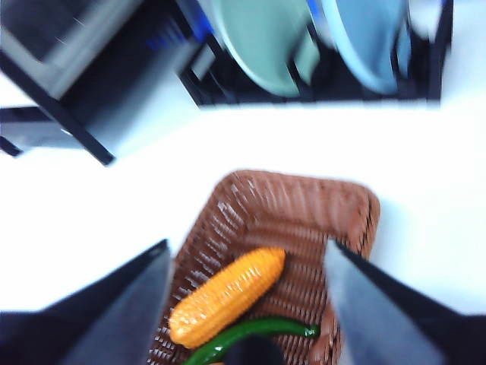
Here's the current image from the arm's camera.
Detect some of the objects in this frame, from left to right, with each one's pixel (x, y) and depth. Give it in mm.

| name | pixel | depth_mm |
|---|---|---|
| black dish rack | [225, 82] | 616 |
| brown woven basket | [247, 211] | 435 |
| light green plate | [261, 36] | 513 |
| light blue plate | [364, 32] | 440 |

